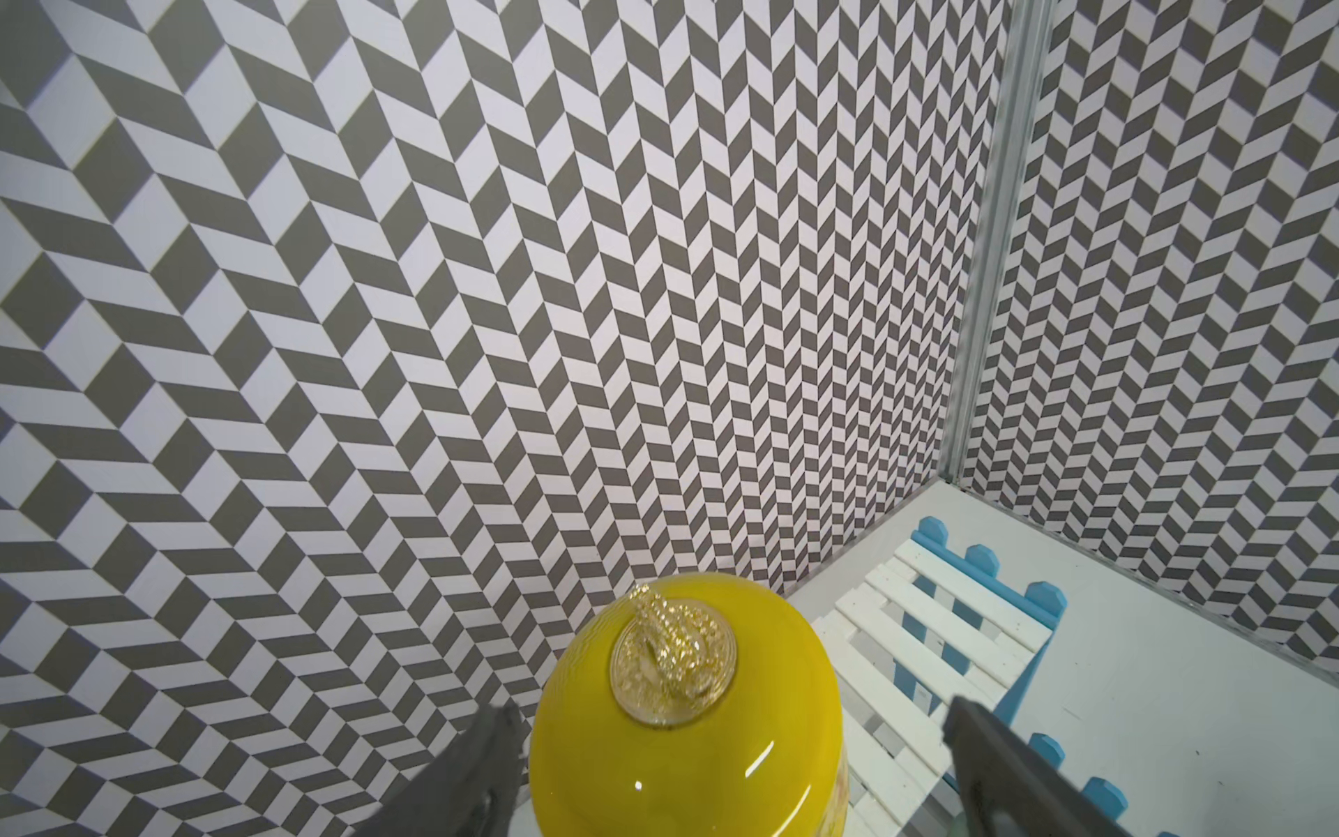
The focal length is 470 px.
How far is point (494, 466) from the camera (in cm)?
37.1
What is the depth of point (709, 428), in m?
0.491
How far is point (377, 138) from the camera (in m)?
0.258
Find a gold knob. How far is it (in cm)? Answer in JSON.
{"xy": [671, 664], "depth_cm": 16.5}
